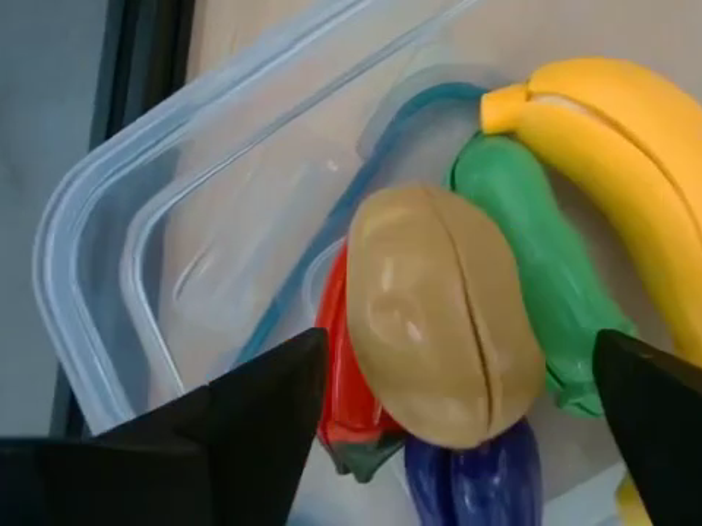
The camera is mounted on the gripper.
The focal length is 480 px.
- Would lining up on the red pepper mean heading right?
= no
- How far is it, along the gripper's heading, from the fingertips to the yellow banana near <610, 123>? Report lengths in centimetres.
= 2.5
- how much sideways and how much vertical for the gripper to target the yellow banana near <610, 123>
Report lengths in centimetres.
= 3.6 to the right, 4.9 up
